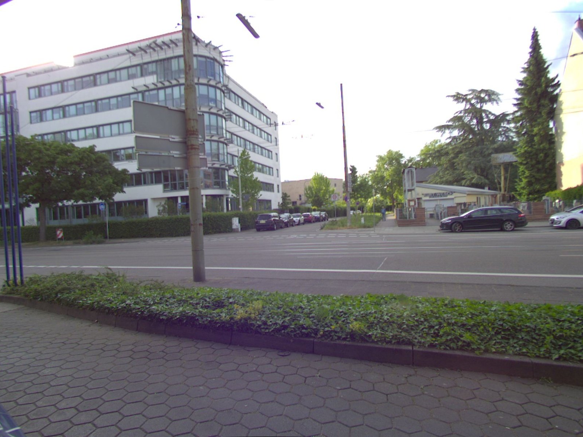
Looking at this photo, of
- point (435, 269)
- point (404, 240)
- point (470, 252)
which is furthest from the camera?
point (404, 240)

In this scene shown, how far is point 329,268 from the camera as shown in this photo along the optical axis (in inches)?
443

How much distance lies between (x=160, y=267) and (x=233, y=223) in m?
20.8

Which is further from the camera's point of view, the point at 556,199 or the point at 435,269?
the point at 556,199

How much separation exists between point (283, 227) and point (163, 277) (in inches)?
1047

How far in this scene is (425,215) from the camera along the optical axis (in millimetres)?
28650

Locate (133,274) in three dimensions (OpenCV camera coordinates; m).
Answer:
(-5.42, 1.86, 12.15)

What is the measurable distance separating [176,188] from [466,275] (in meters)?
39.9

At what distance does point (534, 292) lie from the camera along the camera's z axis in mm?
6868

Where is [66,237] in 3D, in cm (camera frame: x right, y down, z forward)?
(-2248, 185, 3518)

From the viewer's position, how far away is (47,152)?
29.9 meters

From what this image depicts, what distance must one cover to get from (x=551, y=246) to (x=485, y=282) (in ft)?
22.8

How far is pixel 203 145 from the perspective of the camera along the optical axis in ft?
31.9

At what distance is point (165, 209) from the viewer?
38.6 m

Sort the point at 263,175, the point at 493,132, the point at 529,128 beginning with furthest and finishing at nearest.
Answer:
the point at 493,132, the point at 263,175, the point at 529,128

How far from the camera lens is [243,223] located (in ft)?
117

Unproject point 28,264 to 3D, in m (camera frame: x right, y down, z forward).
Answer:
(-12.65, 2.16, 16.82)

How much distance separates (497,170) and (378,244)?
60.9 metres

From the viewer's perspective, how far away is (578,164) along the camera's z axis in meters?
33.8

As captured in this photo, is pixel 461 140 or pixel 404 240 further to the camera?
pixel 461 140

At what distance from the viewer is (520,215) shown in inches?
899

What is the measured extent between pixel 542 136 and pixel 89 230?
47137 mm

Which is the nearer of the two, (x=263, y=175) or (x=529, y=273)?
(x=529, y=273)
